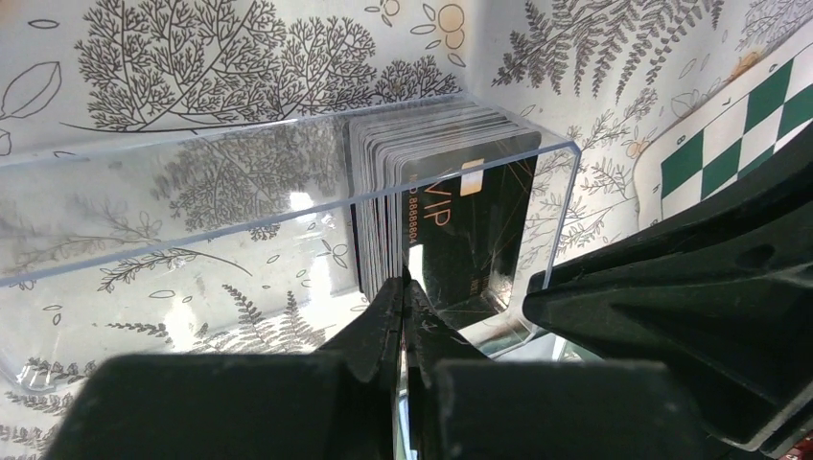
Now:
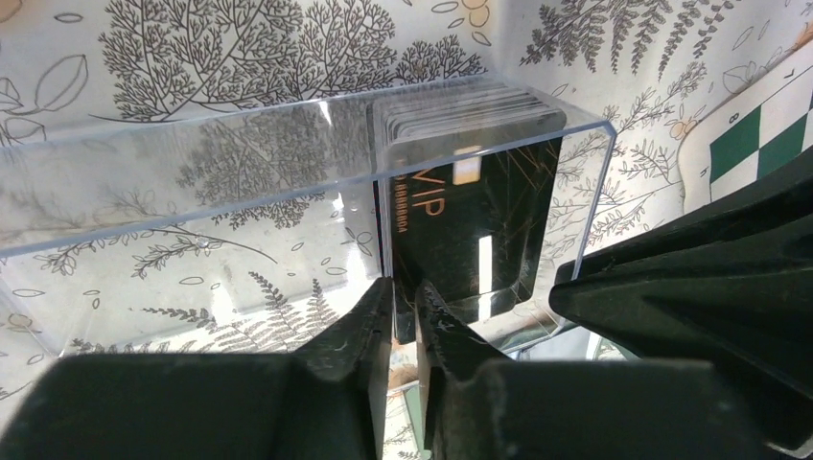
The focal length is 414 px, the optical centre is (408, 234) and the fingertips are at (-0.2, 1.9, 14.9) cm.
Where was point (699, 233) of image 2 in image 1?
[661, 244]
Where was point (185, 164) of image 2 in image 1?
[161, 175]
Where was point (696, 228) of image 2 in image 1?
[658, 240]
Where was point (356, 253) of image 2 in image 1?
[331, 265]
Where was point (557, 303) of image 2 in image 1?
[530, 311]
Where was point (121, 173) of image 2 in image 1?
[92, 184]
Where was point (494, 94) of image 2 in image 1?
[467, 113]
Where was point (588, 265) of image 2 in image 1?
[558, 275]
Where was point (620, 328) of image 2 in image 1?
[589, 334]
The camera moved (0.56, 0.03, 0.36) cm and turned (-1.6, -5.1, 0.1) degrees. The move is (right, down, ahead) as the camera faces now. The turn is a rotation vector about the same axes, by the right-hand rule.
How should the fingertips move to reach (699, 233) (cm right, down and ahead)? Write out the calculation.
Same point in image 1: (661, 244)
Lens distortion: small, but there's too little parallax to triangulate reliably
Estimated depth ≈ 12.9 cm
Right of the camera = (x - centre x) × depth / focal length = (699 - 408) × 12.9 / 414 = 9.1 cm
Down from the camera = (y - centre y) × depth / focal length = (233 - 234) × 12.9 / 414 = 0.0 cm
From the fingertips = (right, down, depth) - fingertips = (9.1, 0.0, 12.9) - (-0.2, 1.9, 14.9) = (9.3, -1.9, -2.0) cm
Between the fingers? no
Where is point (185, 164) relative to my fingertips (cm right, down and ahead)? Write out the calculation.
Same point in image 1: (161, 175)
Lens distortion: small
With the camera's turn undone = (161, 175) rotated by (1.6, 5.1, -0.1) degrees = (208, 167)
Shift in x = 208 - 185 = 23 px
Pixels from centre = 208 - 408 = -200 px
Depth = (focal length × move right - pixels from centre × move ahead) / shift = (414 × 0.56 - (-200) × 0.36) / 23 = (231.84 - (-72)) / 23 = 303.84 / 23 = 13.2 cm
Right of the camera = (x - centre x) × depth / focal length = (185 - 408) × 13.2 / 414 = -7.1 cm
Down from the camera = (y - centre y) × depth / focal length = (164 - 234) × 13.2 / 414 = -2.2 cm
From the fingertips = (right, down, depth) - fingertips = (-7.1, -2.2, 13.2) - (-0.2, 1.9, 14.9) = (-6.9, -4.1, -1.7) cm
Between the fingers? no
